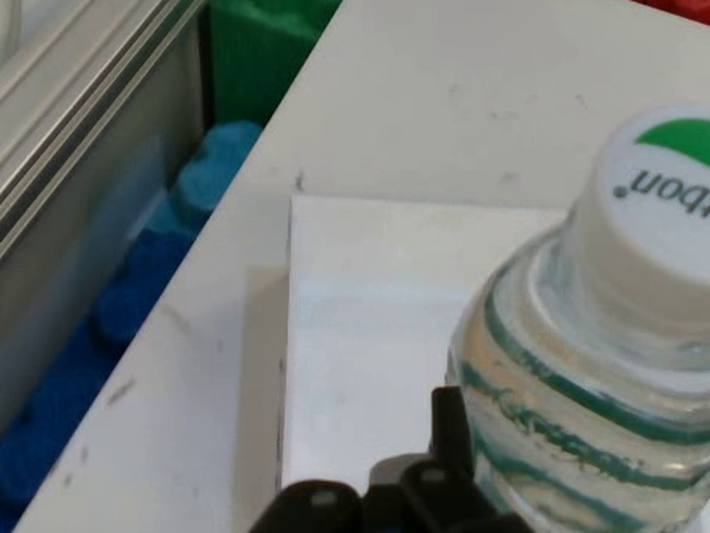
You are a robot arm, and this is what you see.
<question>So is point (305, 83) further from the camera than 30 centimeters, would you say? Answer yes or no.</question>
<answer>Yes.</answer>
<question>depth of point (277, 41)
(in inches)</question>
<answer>The depth is 35.4 inches.</answer>
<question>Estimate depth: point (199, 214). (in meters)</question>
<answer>0.892 meters, roughly.</answer>
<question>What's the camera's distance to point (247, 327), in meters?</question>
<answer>Close to 0.563 meters.</answer>
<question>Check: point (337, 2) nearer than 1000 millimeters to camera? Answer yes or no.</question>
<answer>Yes.</answer>
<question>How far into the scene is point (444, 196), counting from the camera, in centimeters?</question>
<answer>It's 63.9 centimeters away.</answer>
